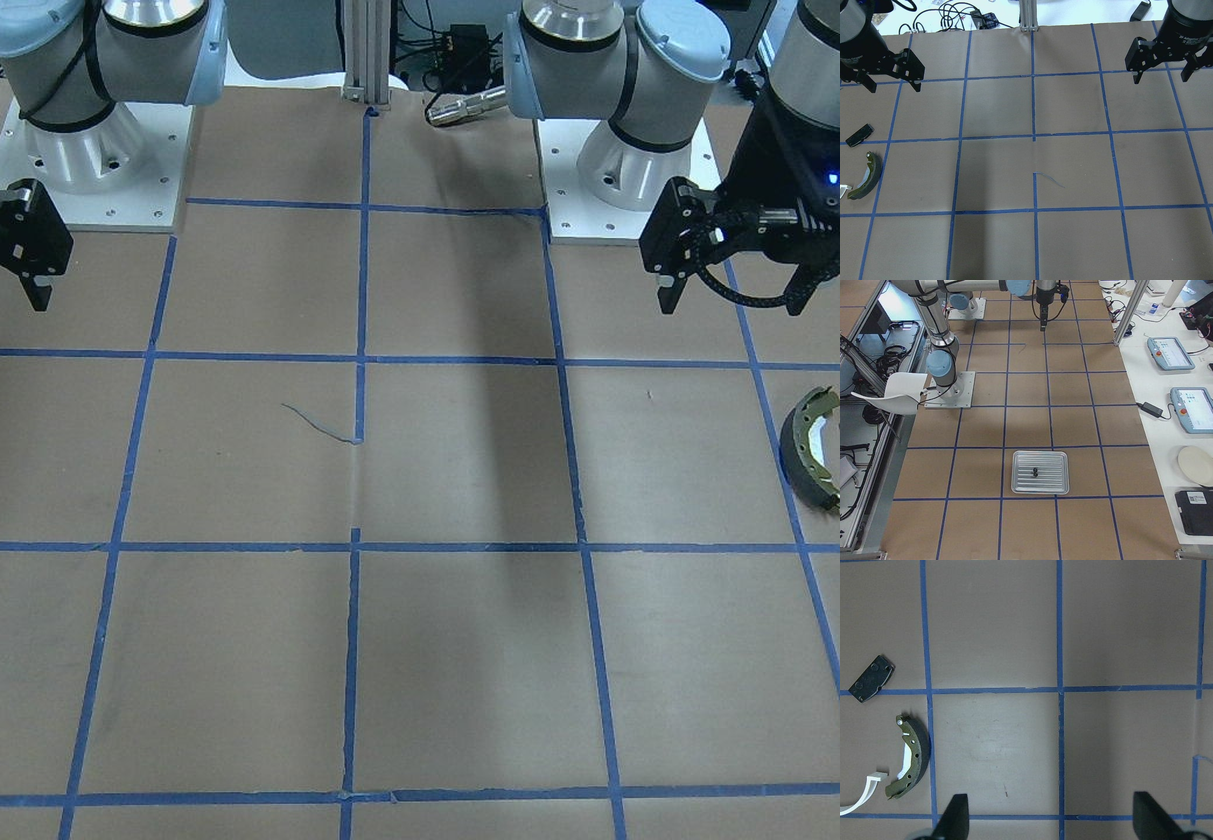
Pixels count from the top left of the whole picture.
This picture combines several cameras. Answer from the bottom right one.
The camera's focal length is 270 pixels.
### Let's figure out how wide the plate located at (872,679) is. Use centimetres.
Somewhere near 4.1 centimetres.

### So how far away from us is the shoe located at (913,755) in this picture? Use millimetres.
About 480 millimetres from the camera.

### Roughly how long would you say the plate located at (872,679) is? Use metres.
It's about 0.092 metres long.

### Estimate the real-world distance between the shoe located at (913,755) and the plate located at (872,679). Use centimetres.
Around 15.5 centimetres.

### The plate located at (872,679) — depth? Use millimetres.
That's 483 millimetres.

